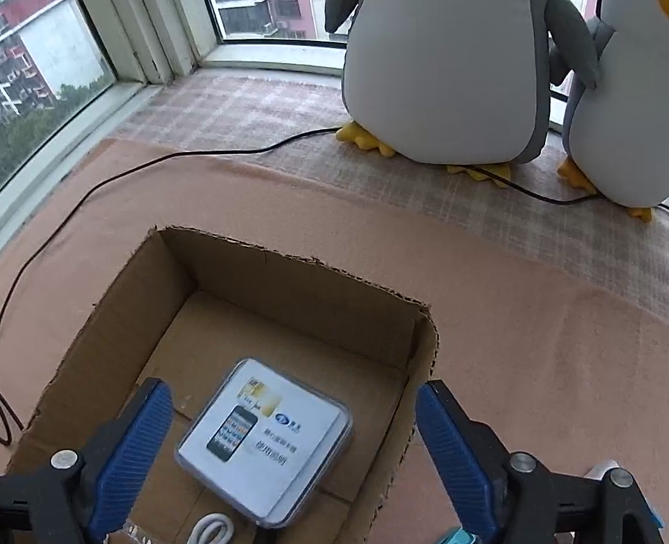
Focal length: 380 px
> Measure how far the open cardboard box at pixel x=96, y=342 and the point at x=353, y=201 are from each other. Don't guess: give 'none' if it isn't shown.
Roughly 20.5 centimetres in a straight line.
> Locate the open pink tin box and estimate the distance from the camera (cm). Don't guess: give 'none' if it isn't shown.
none
